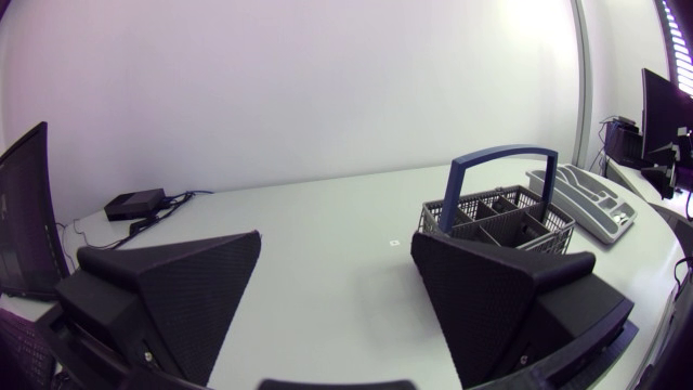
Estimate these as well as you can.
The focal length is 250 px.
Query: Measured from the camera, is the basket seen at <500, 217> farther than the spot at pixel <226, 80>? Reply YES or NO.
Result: NO
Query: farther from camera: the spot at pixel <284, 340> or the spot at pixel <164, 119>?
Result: spot at pixel <164, 119>
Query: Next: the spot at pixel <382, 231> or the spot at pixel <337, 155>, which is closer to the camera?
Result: spot at pixel <382, 231>
